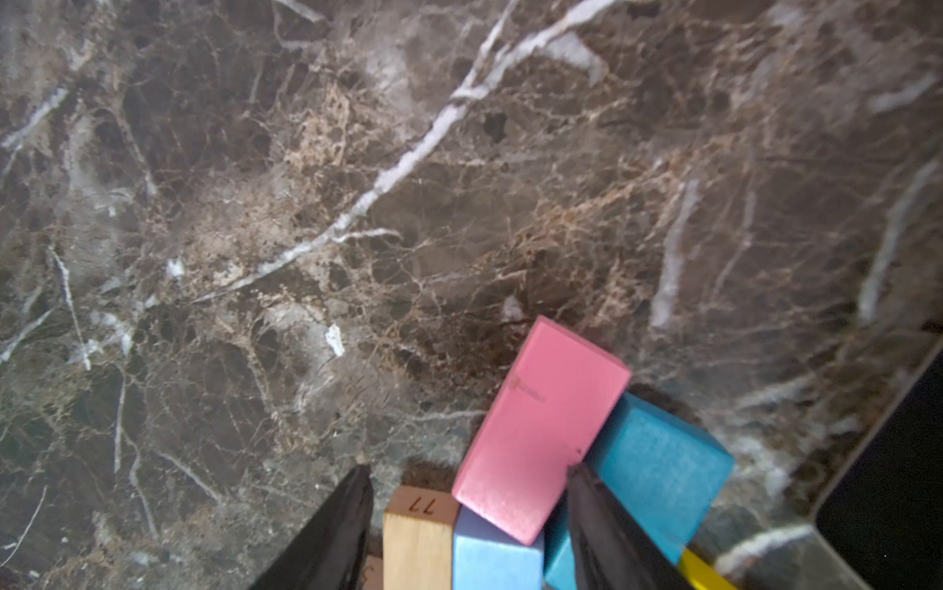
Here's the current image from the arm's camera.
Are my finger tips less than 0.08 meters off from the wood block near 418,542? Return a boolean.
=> true
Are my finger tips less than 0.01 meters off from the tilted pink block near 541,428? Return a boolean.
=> false
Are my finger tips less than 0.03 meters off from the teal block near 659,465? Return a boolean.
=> false
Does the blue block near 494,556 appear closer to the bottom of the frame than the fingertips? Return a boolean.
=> true
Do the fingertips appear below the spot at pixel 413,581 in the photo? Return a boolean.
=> false
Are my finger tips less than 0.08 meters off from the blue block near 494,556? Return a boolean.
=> true
